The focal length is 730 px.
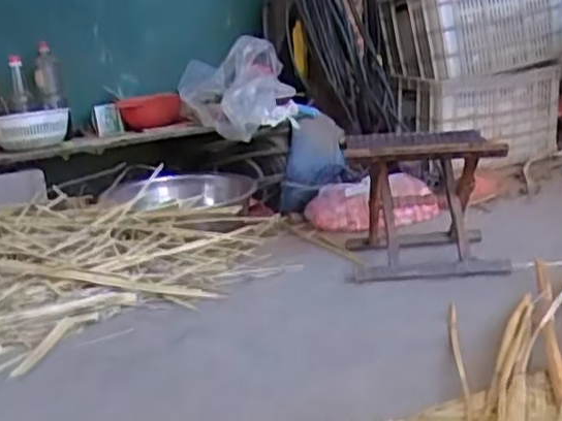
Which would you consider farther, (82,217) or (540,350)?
(82,217)

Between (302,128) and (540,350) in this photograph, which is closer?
(540,350)

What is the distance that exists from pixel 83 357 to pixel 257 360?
0.861 ft

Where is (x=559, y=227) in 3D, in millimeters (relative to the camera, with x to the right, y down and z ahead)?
(591, 36, 1553)

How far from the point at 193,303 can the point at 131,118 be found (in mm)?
691

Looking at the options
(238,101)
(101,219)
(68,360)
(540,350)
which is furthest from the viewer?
(238,101)

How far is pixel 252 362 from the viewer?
110.3cm

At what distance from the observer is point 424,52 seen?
174.2 centimetres

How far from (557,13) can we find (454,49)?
1.120 ft

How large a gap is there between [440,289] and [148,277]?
0.548 meters

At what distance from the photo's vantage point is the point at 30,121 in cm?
158.9

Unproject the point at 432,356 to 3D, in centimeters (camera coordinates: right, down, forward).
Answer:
(22.7, 21.9, 109.3)

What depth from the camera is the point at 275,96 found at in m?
1.663

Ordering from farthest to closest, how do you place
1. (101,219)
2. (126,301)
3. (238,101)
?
1. (238,101)
2. (101,219)
3. (126,301)

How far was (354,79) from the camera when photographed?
178.8 cm

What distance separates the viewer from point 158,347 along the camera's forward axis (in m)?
1.145

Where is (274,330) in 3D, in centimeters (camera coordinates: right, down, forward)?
(-1.1, 19.4, 117.3)

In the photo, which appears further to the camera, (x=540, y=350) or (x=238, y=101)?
(x=238, y=101)

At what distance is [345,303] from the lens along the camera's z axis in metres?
1.248

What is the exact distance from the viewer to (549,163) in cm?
204.6

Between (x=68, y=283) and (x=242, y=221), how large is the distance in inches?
14.67

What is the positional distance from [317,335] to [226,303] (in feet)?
0.687

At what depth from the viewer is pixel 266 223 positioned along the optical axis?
166.3 centimetres
